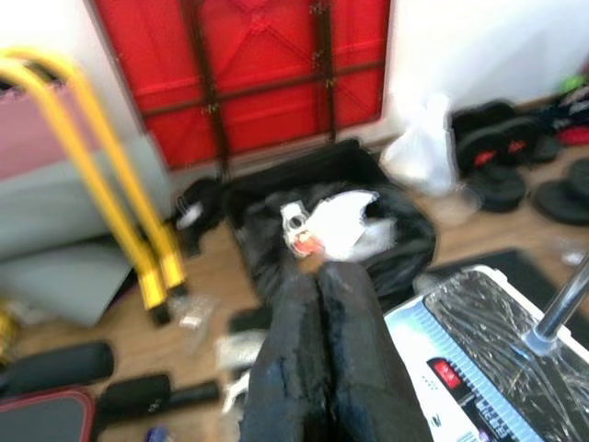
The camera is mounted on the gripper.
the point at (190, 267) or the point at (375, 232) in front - the point at (375, 232)
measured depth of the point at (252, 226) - 1026 millimeters
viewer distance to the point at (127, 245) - 1092 millimeters
